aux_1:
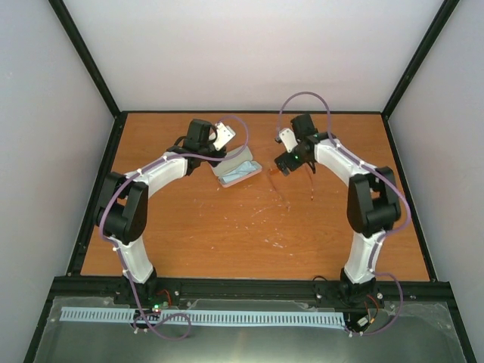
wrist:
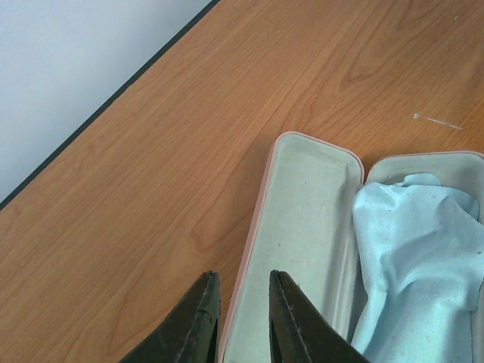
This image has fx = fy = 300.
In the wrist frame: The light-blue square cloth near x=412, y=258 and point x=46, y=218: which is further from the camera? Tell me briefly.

As for the light-blue square cloth near x=412, y=258 and point x=46, y=218, the farther away is point x=46, y=218.

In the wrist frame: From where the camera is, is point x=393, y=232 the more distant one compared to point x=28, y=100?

no

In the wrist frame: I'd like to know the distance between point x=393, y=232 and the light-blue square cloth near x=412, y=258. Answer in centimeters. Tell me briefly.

The real-world distance between point x=393, y=232 and the light-blue square cloth near x=412, y=258 is approximately 2.1 centimetres.

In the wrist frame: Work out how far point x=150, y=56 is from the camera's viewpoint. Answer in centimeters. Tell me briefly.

Point x=150, y=56 has a depth from the camera of 37.2 centimetres.

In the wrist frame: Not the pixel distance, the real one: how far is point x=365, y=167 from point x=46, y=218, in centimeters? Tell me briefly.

The distance separating point x=365, y=167 and point x=46, y=218 is roughly 30.5 centimetres.

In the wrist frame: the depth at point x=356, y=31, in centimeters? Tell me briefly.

Point x=356, y=31 sits 27.4 centimetres from the camera.

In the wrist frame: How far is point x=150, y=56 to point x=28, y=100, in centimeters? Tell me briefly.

The distance separating point x=150, y=56 and point x=28, y=100 is roughly 14.6 centimetres.

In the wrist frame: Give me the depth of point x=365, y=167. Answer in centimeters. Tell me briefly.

The camera is separated from point x=365, y=167 by 22.5 centimetres.

